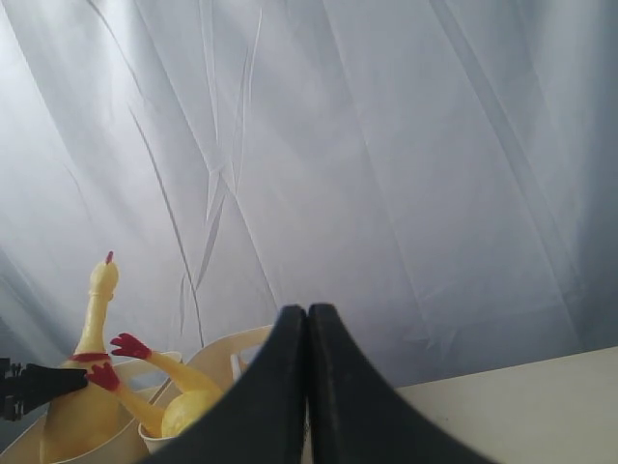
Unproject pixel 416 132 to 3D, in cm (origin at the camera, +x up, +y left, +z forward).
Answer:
(12.5, -17.3, 75.8)

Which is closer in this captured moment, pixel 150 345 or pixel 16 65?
pixel 16 65

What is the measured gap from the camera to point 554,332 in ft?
2.620

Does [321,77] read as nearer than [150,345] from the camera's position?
Yes

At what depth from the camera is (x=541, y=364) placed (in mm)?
680

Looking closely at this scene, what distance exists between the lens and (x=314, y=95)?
0.766 metres

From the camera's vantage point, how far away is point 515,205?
0.762 meters

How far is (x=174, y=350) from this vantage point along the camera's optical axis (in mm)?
927

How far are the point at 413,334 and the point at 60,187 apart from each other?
27.38 inches

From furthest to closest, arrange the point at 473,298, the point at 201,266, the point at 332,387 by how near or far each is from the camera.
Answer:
the point at 201,266, the point at 473,298, the point at 332,387

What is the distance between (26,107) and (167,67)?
28.2cm

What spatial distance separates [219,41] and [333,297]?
0.473 m

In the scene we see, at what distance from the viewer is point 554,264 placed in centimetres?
77.3

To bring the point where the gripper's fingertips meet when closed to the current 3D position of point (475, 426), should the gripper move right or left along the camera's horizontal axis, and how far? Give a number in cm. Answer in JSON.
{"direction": "right", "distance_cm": 20.9}

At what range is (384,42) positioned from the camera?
729mm

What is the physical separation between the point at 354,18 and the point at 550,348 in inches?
24.65

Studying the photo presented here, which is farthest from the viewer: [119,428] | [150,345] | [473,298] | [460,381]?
[150,345]

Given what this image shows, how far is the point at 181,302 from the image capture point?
89.5 centimetres

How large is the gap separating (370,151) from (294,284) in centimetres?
27.4

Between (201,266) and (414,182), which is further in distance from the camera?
(201,266)

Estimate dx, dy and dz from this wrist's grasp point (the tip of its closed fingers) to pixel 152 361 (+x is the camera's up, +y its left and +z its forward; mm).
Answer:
(-139, 177, 427)

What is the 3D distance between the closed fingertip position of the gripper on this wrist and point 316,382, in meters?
0.029

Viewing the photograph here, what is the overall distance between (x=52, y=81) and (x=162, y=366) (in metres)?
0.564

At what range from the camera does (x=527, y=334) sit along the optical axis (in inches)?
31.80

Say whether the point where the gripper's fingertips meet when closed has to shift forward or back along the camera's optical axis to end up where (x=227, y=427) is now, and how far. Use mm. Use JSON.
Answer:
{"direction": "back", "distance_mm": 53}

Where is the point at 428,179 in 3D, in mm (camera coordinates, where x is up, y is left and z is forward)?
(52, -196, 773)

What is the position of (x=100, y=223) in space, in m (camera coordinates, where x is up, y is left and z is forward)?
(-0.022, 0.382, 0.886)
